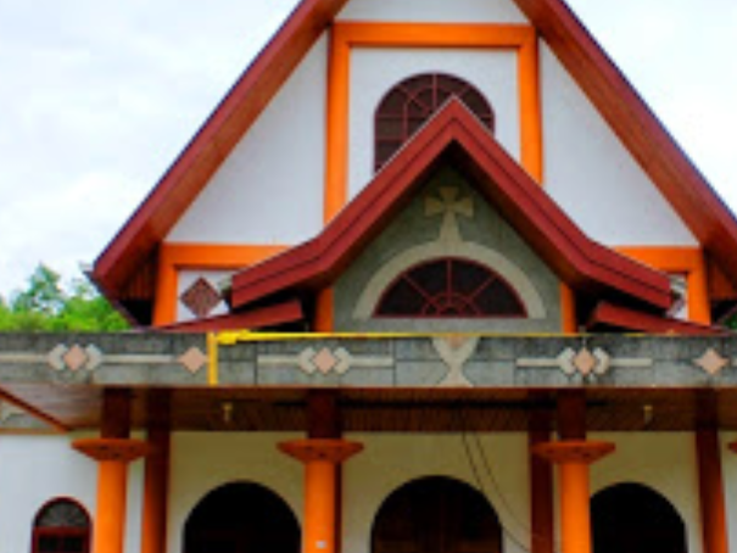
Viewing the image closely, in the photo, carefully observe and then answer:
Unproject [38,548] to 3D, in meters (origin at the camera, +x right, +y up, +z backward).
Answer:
(-3.59, -2.95, -13.58)

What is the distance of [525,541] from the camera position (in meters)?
12.8

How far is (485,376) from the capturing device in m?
10.3

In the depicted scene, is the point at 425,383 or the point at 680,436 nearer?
the point at 425,383

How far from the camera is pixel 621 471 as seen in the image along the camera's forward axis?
13103 mm

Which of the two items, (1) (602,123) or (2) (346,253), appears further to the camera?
(1) (602,123)

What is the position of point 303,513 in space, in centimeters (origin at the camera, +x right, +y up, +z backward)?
(-64, -236, -1226)

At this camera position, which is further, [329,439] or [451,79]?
[451,79]

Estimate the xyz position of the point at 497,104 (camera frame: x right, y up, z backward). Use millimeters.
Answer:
(1500, 2003, -13790)

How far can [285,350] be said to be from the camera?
10.4m

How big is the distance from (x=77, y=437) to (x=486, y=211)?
5.53m

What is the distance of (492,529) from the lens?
12.9 metres

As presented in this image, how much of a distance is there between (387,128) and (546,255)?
3.26 m

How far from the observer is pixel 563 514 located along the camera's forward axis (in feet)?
35.8

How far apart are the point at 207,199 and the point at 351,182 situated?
1624 millimetres

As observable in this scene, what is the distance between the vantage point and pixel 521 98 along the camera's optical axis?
45.0ft

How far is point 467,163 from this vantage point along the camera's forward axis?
442 inches

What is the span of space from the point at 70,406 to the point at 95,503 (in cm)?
194

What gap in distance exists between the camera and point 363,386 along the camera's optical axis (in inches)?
407

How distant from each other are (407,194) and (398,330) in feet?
4.30

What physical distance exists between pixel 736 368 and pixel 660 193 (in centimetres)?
376
